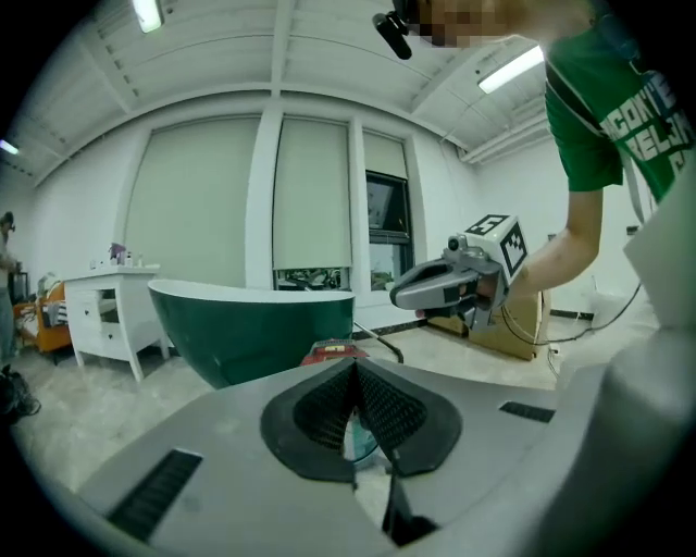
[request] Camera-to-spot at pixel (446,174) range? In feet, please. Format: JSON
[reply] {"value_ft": 6.5}
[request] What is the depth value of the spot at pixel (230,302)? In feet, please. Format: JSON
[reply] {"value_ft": 2.0}
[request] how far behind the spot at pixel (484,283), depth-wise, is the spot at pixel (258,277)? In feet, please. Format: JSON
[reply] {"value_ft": 3.6}
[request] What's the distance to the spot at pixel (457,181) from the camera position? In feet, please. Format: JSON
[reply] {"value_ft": 6.8}
